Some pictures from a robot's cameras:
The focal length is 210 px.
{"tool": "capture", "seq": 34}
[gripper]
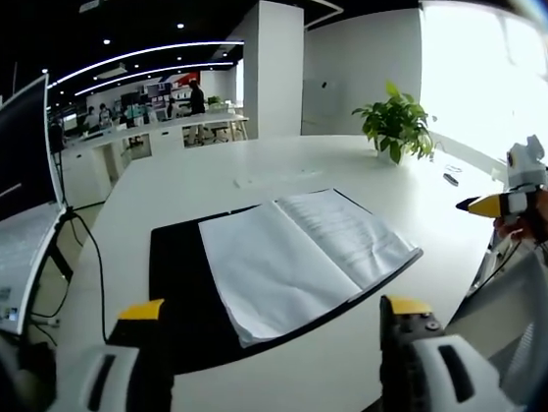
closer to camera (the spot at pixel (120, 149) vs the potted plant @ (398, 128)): the potted plant @ (398, 128)
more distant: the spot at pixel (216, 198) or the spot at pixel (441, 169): the spot at pixel (441, 169)
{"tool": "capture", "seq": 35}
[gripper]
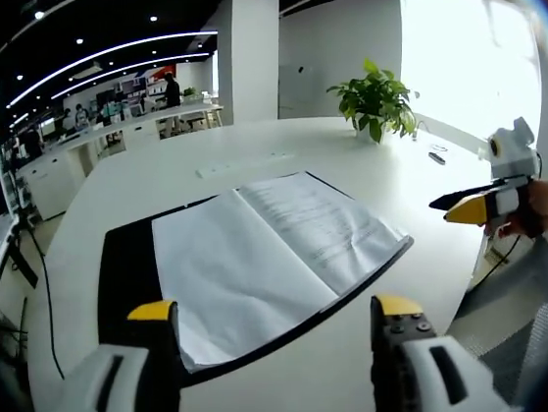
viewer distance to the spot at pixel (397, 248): 27.7 centimeters
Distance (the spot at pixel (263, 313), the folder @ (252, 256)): 8.6 centimeters
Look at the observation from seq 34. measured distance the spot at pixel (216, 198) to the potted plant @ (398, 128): 77.6 centimeters
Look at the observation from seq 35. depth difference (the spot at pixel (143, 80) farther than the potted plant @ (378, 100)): 278.0 centimeters
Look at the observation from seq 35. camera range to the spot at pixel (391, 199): 42.0 centimeters
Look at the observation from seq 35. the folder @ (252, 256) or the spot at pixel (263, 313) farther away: the folder @ (252, 256)
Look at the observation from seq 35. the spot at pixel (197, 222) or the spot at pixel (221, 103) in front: the spot at pixel (197, 222)
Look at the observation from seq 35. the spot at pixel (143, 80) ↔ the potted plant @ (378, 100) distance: 510.4 centimeters
